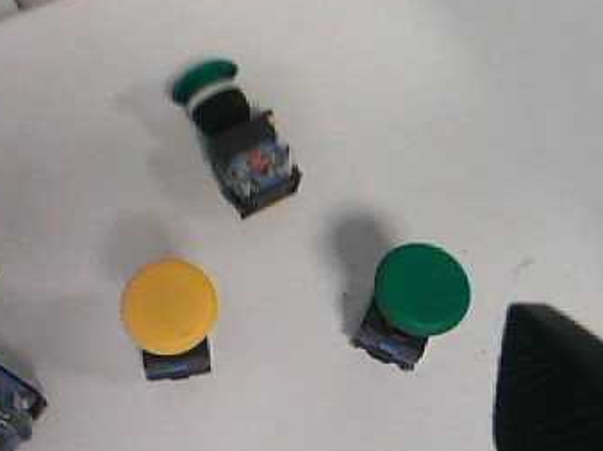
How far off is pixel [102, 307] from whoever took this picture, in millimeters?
428 millimeters from the camera.
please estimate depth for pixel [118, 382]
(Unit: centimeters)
The camera is 41.7 centimeters from pixel [118, 382].
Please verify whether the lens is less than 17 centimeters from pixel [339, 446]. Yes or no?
no
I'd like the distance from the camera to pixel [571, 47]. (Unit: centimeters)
About 49.4 centimeters from the camera.
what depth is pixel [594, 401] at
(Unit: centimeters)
Roughly 9.2 centimeters from the viewpoint.
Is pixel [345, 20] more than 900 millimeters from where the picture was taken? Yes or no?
no
